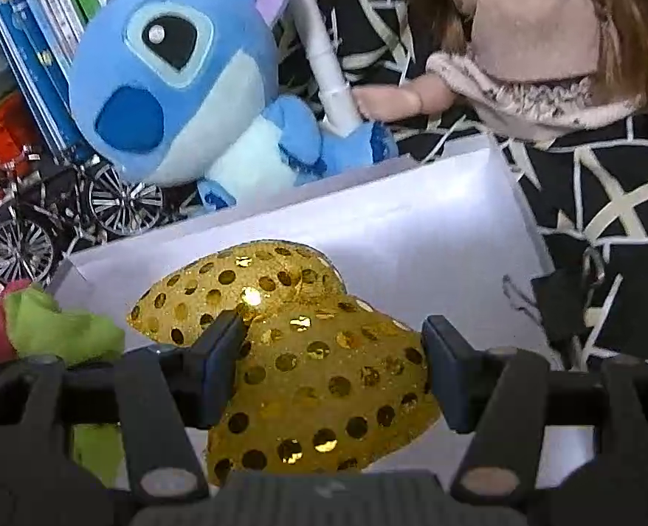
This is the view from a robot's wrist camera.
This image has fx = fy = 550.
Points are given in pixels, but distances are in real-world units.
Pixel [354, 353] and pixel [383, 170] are 179 millimetres apart.
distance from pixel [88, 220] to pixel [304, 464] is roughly 363 millimetres
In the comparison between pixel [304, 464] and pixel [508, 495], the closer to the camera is pixel [508, 495].
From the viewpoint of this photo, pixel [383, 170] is 307 millimetres away.
